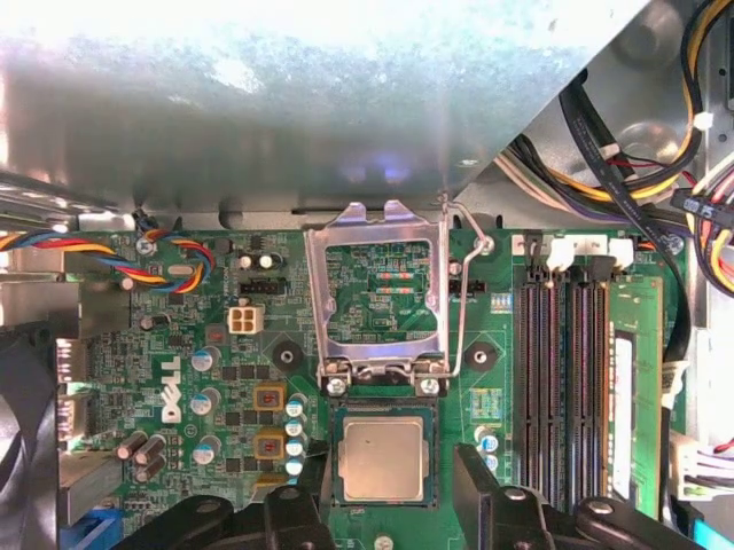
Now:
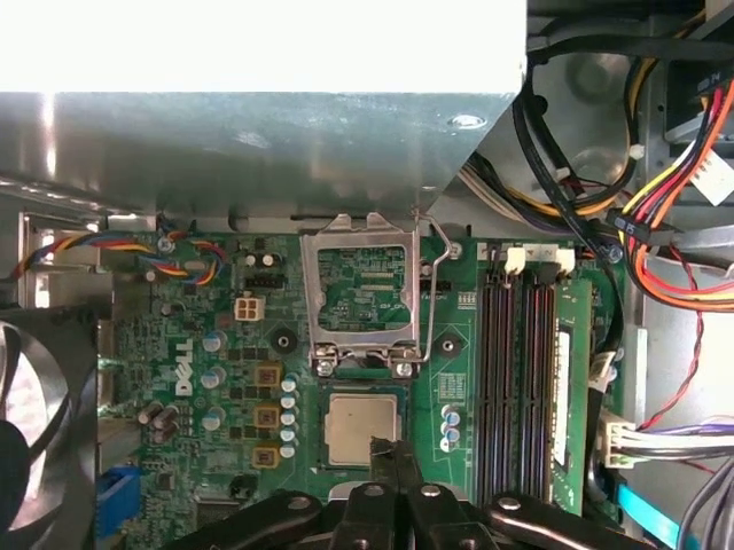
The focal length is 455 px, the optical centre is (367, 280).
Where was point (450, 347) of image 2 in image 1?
[482, 359]
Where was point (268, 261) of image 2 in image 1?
[267, 263]
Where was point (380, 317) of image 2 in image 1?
[399, 326]
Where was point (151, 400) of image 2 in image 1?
[134, 429]
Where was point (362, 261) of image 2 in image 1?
[378, 260]
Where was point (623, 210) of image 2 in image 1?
[693, 190]
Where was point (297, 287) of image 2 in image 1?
[301, 292]
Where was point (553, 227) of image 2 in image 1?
[602, 214]
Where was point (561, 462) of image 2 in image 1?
[624, 495]
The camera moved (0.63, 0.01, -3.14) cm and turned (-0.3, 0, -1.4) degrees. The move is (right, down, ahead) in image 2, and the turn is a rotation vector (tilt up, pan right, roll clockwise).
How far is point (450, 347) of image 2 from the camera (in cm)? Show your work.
In image 1: (482, 359)
Lens distortion: small
With the camera's turn undone = (482, 359) rotated by (0.3, 0, 1.4) degrees = (480, 359)
Disparity in x = 480 − 450 = 30 px
Pixels from centre = 480 − 367 = 113 px
Depth = (focal length × move right − pixels from centre × move ahead) ÷ disparity = (455 × 0.63 − 113 × (-3.14)) ÷ 30 = (286.65 − (-354.82)) ÷ 30 = 641.47 ÷ 30 = 21.4 cm
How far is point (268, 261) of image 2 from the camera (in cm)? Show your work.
In image 1: (267, 263)
Lens distortion: small
With the camera's turn undone = (267, 263) rotated by (0.3, 0, 1.4) degrees = (267, 258)
Disparity in y = 258 − 261 = -3 px, too small to triangulate
Depth by eye ≈ 20.1 cm
